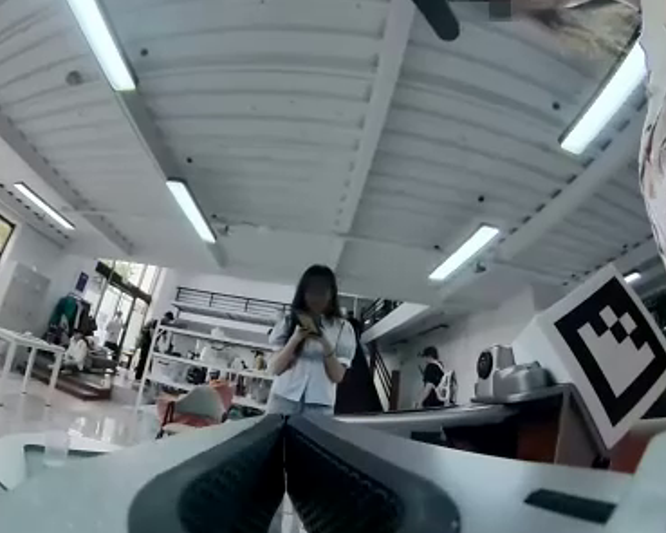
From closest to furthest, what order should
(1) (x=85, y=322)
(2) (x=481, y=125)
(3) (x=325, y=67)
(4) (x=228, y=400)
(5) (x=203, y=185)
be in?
1. (3) (x=325, y=67)
2. (2) (x=481, y=125)
3. (4) (x=228, y=400)
4. (5) (x=203, y=185)
5. (1) (x=85, y=322)

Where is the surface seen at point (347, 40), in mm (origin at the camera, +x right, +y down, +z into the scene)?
(145, -1422, 1479)

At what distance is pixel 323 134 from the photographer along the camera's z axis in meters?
2.191

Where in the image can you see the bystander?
(314, 344)

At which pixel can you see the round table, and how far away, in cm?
(49,450), 31.6 cm

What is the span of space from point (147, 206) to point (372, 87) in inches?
126.13

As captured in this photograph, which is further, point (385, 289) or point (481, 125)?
point (385, 289)

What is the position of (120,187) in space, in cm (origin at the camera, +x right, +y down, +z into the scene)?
(-266.4, -107.5, 276.9)

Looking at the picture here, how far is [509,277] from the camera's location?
413.1 cm

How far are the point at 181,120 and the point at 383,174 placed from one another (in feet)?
6.235

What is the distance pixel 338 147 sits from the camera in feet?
7.590

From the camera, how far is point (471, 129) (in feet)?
6.573

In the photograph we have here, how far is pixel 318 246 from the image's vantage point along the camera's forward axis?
392.2 cm

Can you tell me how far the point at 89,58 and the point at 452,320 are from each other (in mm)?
6716

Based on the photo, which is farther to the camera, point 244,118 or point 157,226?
point 157,226

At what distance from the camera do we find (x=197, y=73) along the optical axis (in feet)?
5.309

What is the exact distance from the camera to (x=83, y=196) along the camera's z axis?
2882 millimetres

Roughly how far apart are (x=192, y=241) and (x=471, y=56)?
4.220 metres

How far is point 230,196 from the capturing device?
297.9cm
